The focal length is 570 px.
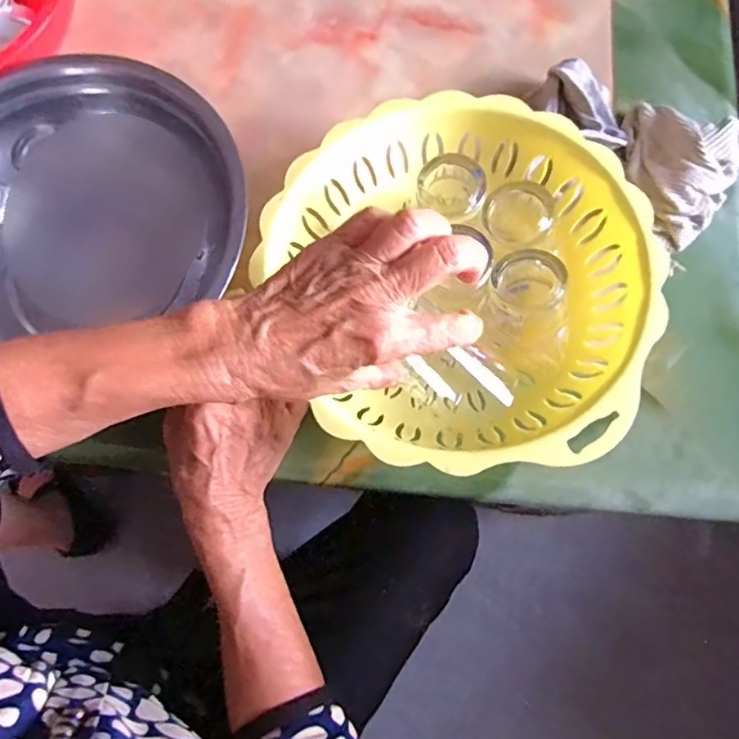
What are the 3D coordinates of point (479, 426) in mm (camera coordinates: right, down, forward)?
(71, 37, 365)

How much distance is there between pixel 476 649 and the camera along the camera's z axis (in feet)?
2.749

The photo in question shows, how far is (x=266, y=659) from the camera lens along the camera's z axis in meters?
0.351

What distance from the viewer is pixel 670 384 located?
0.394m

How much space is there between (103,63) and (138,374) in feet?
0.931

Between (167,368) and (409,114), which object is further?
(409,114)

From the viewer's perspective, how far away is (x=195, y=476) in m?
0.350

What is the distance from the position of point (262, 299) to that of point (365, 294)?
0.165 ft

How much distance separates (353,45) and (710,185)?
1.005 feet

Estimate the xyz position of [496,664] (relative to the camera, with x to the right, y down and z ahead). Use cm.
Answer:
(18.5, 43.0, 82.7)

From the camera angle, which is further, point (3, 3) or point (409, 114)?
point (3, 3)

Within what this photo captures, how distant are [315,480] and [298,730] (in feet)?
0.494

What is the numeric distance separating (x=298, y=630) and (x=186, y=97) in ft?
1.232

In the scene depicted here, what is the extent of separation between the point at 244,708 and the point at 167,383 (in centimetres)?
22.6

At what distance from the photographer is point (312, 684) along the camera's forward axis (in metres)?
0.361

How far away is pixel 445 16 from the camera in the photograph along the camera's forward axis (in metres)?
0.485

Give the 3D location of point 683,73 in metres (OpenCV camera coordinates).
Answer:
(0.257, -0.242, 0.462)

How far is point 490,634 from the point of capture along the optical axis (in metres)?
0.830

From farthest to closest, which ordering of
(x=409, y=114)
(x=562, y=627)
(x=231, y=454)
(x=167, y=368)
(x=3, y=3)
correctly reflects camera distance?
(x=562, y=627)
(x=3, y=3)
(x=409, y=114)
(x=231, y=454)
(x=167, y=368)

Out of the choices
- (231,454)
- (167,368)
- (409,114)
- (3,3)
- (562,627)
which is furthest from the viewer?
(562,627)

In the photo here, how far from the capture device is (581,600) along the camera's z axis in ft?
2.615

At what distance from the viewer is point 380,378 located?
1.047 feet
